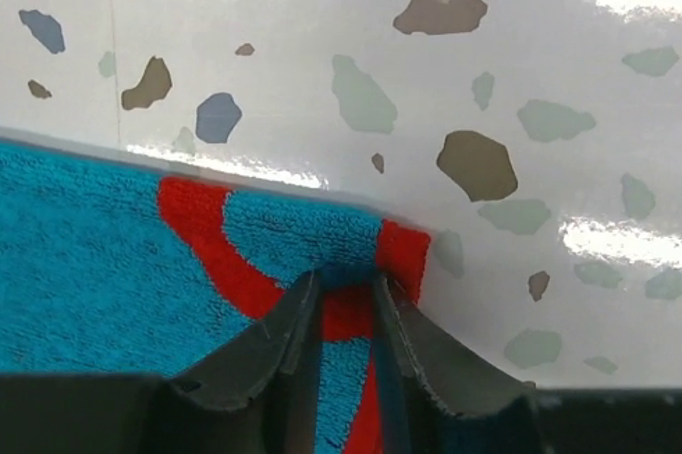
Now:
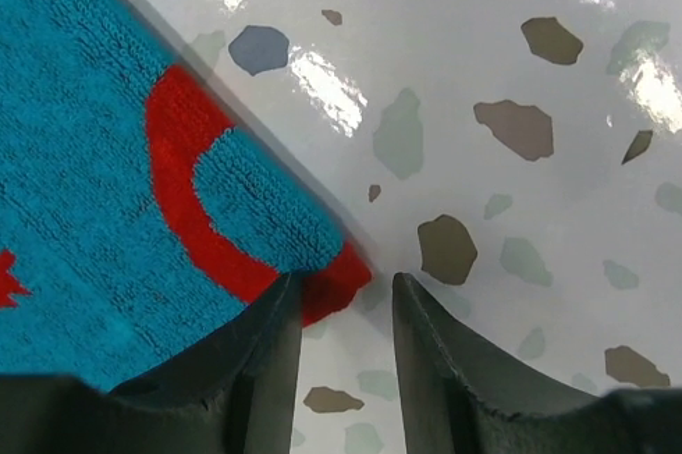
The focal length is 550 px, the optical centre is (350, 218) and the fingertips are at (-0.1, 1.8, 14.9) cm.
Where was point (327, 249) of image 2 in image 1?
[367, 232]
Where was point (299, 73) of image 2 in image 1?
[253, 111]
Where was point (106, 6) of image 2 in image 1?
[95, 169]
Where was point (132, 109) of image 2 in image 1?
[160, 228]
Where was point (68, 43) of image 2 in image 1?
[93, 213]
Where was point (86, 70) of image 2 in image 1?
[116, 223]
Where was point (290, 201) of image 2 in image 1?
[310, 214]
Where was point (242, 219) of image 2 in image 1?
[292, 256]
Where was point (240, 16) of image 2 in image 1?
[188, 105]
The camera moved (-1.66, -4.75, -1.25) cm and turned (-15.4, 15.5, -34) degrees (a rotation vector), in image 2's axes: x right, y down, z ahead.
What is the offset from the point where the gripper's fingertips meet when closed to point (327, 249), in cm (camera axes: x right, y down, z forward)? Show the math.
Same point in image 1: (367, 232)
Lens distortion: small
With the camera's turn undone = (367, 232) rotated by (15.4, -15.5, 34) degrees = (255, 50)
Parallax in y = 50 - 249 = -199 px
Pixels from centre = 50 - 218 = -168 px
Depth = (focal length · move down - pixels from centre · move ahead) / parallax = (550 · (-4.75) - (-168) · (-1.25)) / (-199) = (-2612.5 - 210) / (-199) = -2822.5 / (-199) = 14.2 cm
Right of the camera = (x - centre x) · depth / focal length = (327 - 350) · 14.2 / 550 = -0.6 cm
Down from the camera = (y - centre y) · depth / focal length = (249 - 218) · 14.2 / 550 = 0.8 cm
Offset = (right, down, depth) - fingertips = (-0.6, 0.8, 14.2) - (-0.1, 1.8, 14.9) = (-0.5, -1.0, -0.7) cm
If I closed now, would that point be between the fingertips? maybe
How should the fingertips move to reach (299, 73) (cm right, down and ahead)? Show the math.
Same point in image 1: (253, 111)
Lens distortion: small
With the camera's turn undone = (253, 111) rotated by (15.4, -15.5, 34) degrees = (219, -155)
Parallax in y = -155 - 73 = -228 px
Pixels from centre = -155 - 218 = -373 px
Depth = (focal length · move down - pixels from centre · move ahead) / parallax = (550 · (-4.75) - (-373) · (-1.25)) / (-228) = (-2612.5 - 466.25) / (-228) = -3078.75 / (-228) = 13.5 cm
Right of the camera = (x - centre x) · depth / focal length = (299 - 350) · 13.5 / 550 = -1.3 cm
Down from the camera = (y - centre y) · depth / focal length = (73 - 218) · 13.5 / 550 = -3.6 cm
Offset = (right, down, depth) - fingertips = (-1.3, -3.6, 13.5) - (-0.1, 1.8, 14.9) = (-1.2, -5.4, -1.4) cm
If I closed now, would that point be between the fingertips? no
